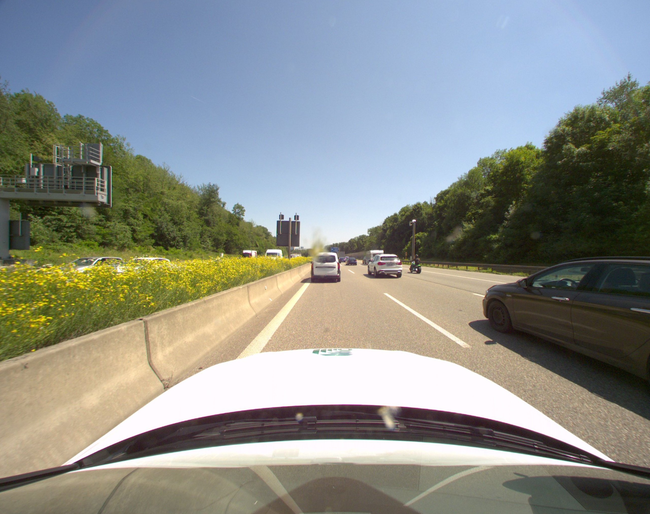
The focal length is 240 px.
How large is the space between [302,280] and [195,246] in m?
51.9

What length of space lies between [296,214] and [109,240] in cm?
3266

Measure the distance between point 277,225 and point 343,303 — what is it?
12688 mm

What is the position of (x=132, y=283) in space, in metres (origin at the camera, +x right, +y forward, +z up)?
(-2.48, 3.20, -0.34)

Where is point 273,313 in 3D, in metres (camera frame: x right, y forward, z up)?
(-1.39, 6.69, -1.52)

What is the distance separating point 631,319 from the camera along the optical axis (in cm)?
263

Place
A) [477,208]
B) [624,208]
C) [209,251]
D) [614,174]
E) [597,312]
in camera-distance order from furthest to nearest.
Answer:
[209,251] > [477,208] > [614,174] > [624,208] > [597,312]

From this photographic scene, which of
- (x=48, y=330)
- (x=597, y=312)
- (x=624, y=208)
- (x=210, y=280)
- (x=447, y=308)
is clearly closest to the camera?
(x=48, y=330)

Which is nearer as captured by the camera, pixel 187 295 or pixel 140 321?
pixel 140 321

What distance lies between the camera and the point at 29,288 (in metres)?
2.04

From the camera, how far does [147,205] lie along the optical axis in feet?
162

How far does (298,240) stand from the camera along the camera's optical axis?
19378 millimetres

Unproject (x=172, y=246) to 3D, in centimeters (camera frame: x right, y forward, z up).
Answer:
(-3357, 5469, 235)

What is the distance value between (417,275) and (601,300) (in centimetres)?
1616

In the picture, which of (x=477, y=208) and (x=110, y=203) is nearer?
(x=110, y=203)

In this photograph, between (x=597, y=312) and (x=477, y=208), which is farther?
(x=477, y=208)

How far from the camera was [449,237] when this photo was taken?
144ft

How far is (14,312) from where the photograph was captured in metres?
1.82

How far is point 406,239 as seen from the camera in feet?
249

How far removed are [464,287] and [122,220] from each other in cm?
5255

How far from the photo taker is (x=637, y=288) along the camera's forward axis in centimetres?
305

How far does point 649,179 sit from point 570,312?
26561mm

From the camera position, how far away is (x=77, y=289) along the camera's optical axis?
2.34 m
